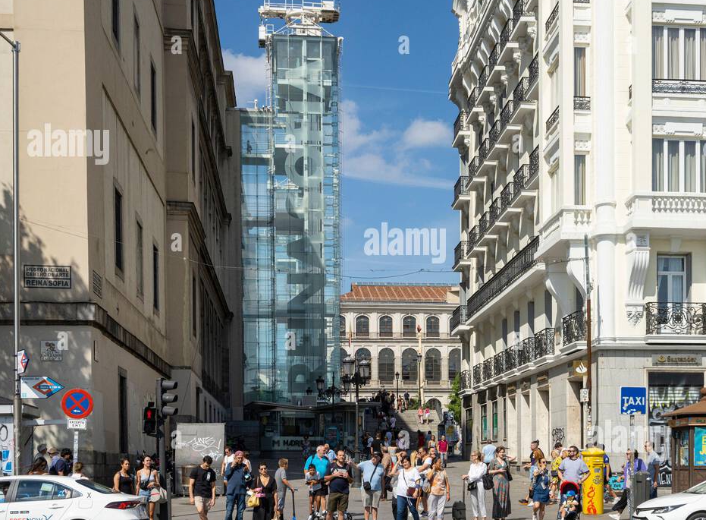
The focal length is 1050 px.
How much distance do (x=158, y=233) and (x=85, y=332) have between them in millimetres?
17210

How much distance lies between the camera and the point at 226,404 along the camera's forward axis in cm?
7782

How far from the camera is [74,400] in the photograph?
21700 mm

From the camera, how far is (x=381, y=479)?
24.6 meters

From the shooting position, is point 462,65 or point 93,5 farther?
point 462,65

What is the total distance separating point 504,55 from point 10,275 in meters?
28.8

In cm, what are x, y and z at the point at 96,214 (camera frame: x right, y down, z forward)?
(-652, -115, 2705)

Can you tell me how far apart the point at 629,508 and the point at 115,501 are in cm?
1269

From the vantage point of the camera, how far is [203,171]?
203ft

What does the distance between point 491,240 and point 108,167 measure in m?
28.2

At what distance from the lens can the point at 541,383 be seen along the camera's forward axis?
4243cm

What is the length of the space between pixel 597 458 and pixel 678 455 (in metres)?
2.35

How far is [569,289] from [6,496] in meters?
25.0

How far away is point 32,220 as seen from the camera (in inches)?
1032

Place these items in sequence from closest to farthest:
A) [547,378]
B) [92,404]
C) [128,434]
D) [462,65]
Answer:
[92,404]
[128,434]
[547,378]
[462,65]

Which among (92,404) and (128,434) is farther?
(128,434)

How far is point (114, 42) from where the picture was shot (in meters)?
31.3

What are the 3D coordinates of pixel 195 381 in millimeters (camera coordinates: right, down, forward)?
(-7530, 5808, 50404)

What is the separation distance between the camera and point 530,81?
146ft

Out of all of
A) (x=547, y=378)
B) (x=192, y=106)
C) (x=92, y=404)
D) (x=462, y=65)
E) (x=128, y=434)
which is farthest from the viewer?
(x=462, y=65)

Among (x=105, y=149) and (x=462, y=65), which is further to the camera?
(x=462, y=65)

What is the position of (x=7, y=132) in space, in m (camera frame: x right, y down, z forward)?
(-8.44, -3.12, 26.17)

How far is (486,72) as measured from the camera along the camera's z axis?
5468 centimetres
